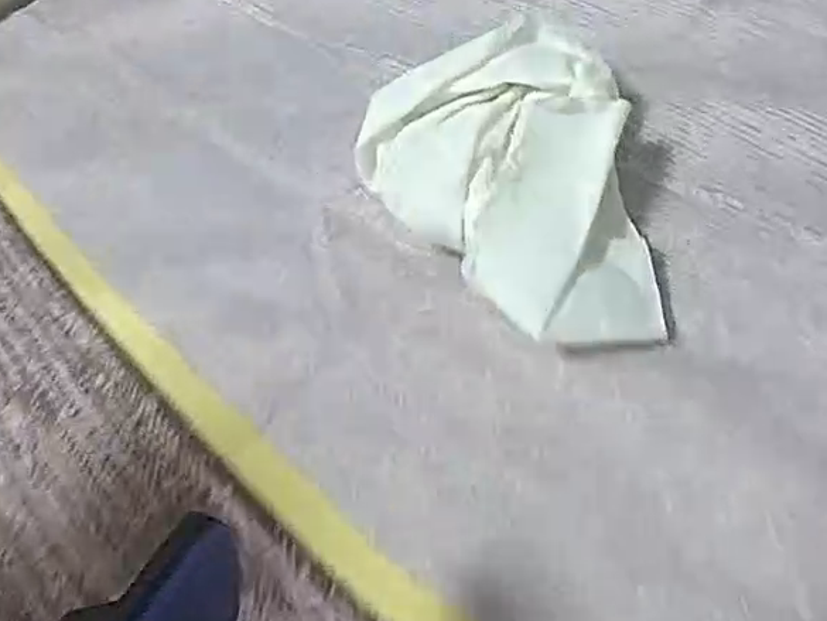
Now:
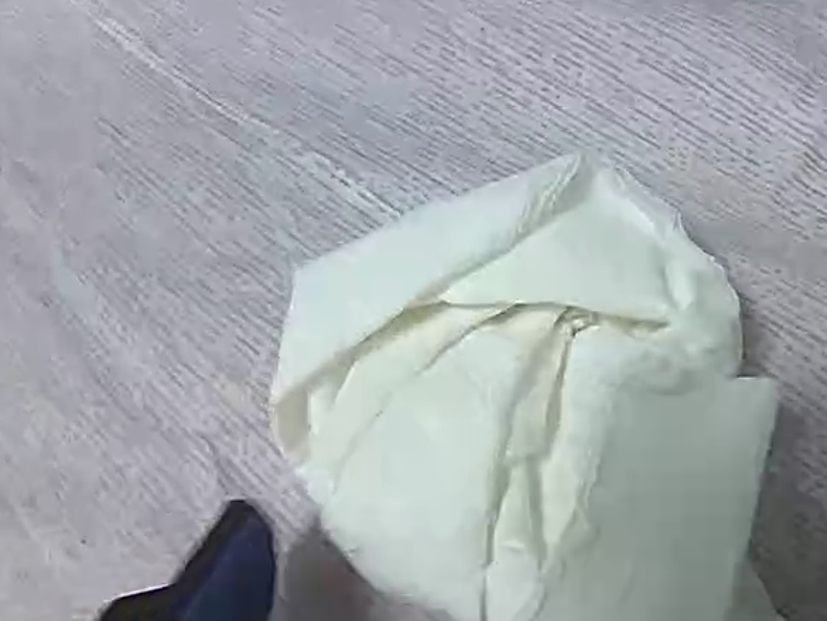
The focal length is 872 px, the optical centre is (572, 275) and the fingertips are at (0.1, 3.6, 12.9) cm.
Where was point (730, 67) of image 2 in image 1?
out of view
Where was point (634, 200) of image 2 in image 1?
[559, 37]
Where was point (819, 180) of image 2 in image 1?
[693, 33]
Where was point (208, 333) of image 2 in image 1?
[321, 151]
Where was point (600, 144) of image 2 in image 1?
[549, 22]
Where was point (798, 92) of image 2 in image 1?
out of view
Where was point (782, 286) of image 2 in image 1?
[660, 86]
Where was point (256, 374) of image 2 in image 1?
[349, 163]
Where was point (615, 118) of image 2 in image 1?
[567, 16]
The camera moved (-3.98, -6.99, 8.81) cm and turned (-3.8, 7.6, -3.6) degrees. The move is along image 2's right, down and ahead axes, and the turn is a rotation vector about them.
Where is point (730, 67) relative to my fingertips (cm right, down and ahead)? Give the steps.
In image 1: out of view, so can't triangulate
Depth by eye ≈ 18.2 cm
Right of the camera ≈ 3.4 cm
Down from the camera ≈ -4.5 cm
Offset = (right, down, depth) - fingertips = (3.4, -4.5, 18.2) - (0.1, 3.6, 12.9) = (3.3, -8.1, 5.3) cm
If I closed now, would that point be between the fingertips? no
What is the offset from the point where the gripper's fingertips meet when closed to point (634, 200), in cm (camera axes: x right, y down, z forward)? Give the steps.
In image 1: (559, 37)
Lens distortion: small
Without the rotation = (559, 37) rotated by (3.8, -7.6, 3.6) degrees = (458, -33)
Parallax in y = -33 - 200 = -233 px
Pixels from centre = -33 - 275 = -308 px
Depth = (focal length · move down - pixels from centre · move ahead) / parallax = (872 · (-6.99) - (-308) · 8.81) / (-233) = (-6095.28 - (-2713.48)) / (-233) = -3381.8 / (-233) = 14.5 cm
Right of the camera = (x - centre x) · depth / focal length = (634 - 572) · 14.5 / 872 = 1.0 cm
Down from the camera = (y - centre y) · depth / focal length = (200 - 275) · 14.5 / 872 = -1.2 cm
Offset = (right, down, depth) - fingertips = (1.0, -1.2, 14.5) - (0.1, 3.6, 12.9) = (0.9, -4.8, 1.6) cm
If I closed now, would that point be between the fingertips? no
